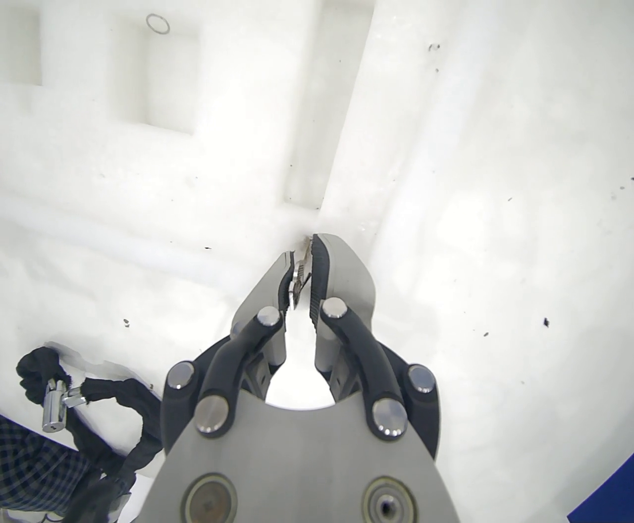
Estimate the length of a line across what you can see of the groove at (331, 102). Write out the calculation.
True size ≈ 2.3 cm
Edges: (303, 96), (348, 106)
Apparent size = √((348 - 303)² + (106 - 96)²) = 46 px
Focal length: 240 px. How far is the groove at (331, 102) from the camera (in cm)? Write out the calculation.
Distance = focal length · true size / apparent size = 240 · 2.3 / 46 = 12.0 cm
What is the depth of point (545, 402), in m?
0.184
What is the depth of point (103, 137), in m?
0.131
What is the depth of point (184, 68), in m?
0.116
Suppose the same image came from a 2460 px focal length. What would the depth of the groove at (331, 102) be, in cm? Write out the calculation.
Distance = focal length · true size / apparent size = 2460 · 2.3 / 46 = 123.0 cm
